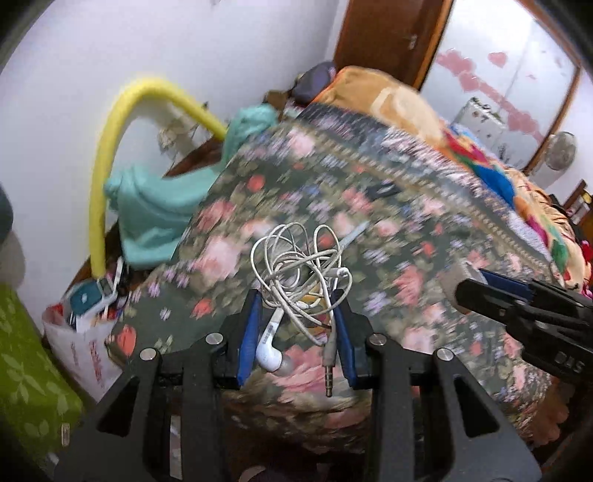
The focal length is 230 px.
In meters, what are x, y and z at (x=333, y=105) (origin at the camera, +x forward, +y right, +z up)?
(0.454, 0.084, 0.306)

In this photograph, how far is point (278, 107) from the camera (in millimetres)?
1337

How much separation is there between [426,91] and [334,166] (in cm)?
187.5

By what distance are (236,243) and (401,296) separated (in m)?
0.188

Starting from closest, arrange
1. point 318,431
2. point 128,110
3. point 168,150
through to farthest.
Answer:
point 318,431
point 128,110
point 168,150

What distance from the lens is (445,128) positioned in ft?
2.410

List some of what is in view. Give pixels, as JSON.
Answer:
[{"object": "tangled earphone cable", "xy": [300, 267]}]

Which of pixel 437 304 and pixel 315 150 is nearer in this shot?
pixel 437 304

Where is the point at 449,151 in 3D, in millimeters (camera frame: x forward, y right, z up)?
(443, 379, 218)

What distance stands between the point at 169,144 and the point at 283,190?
779 millimetres

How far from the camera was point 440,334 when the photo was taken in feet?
0.767

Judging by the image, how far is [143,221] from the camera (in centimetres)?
54.8

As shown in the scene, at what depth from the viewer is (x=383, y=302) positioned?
0.732 ft

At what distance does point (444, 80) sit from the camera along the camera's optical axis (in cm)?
127.0

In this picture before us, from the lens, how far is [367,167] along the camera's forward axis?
0.403 meters

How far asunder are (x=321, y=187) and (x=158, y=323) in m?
0.265

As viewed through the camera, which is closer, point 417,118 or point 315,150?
point 315,150

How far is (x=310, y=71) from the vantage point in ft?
5.047
